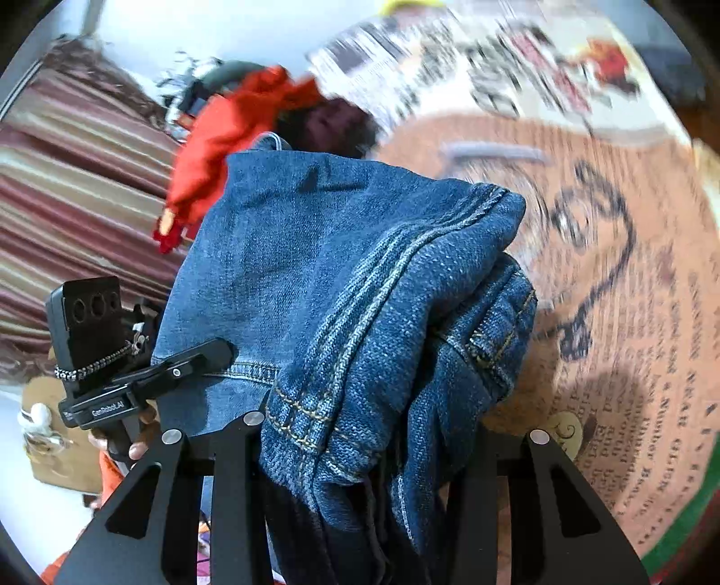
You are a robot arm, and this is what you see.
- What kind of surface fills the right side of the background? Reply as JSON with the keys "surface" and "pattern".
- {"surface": "fabric cover", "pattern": "printed text and drawings"}
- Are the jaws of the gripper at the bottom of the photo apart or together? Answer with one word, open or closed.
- Open
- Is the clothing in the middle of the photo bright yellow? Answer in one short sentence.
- No, it is blue.
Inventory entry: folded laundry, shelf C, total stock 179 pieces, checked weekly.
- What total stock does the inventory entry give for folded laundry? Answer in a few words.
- 179 pieces
- Quick one: depth of point (220, 236)?
- ~16.4 cm.
